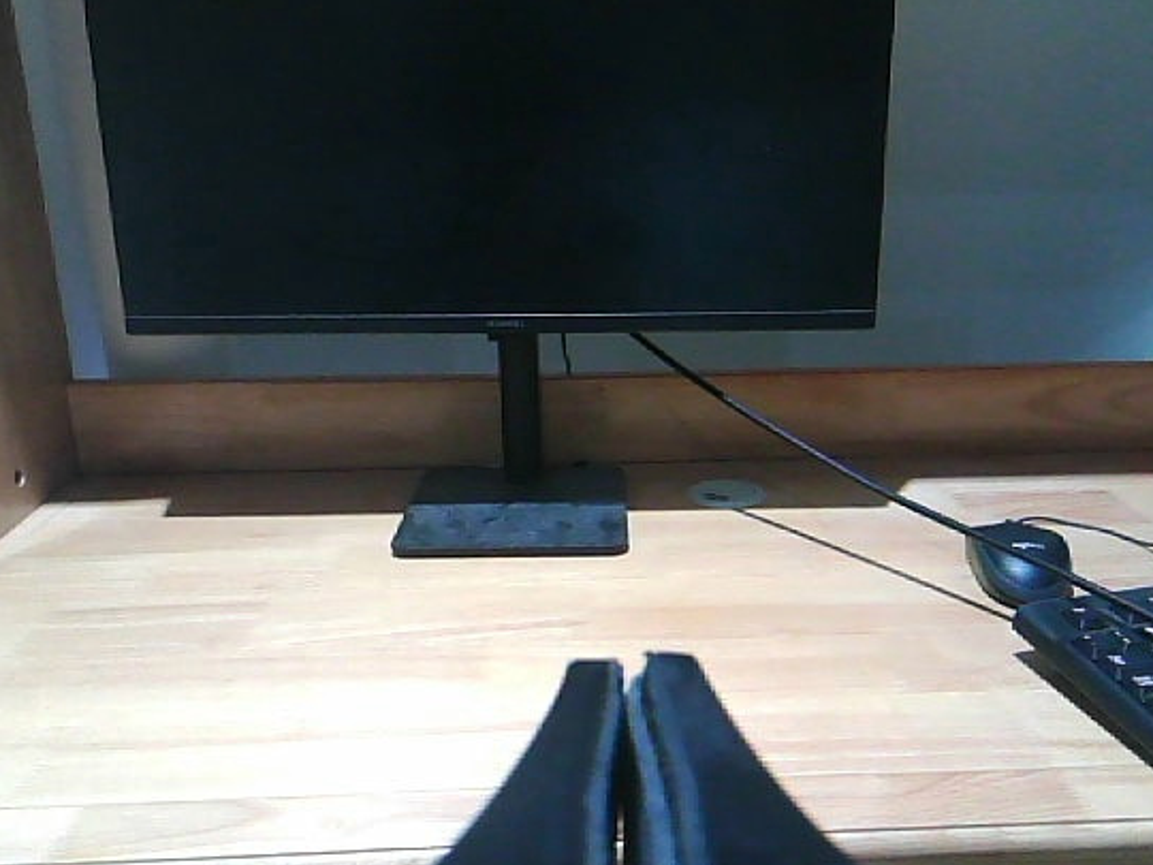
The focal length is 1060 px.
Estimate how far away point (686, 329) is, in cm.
75.8
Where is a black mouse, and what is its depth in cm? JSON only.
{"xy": [1019, 562], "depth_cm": 68.5}
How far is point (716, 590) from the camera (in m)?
0.704
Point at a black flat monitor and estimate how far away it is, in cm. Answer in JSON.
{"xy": [490, 154], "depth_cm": 72.1}
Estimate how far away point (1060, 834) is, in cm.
48.1
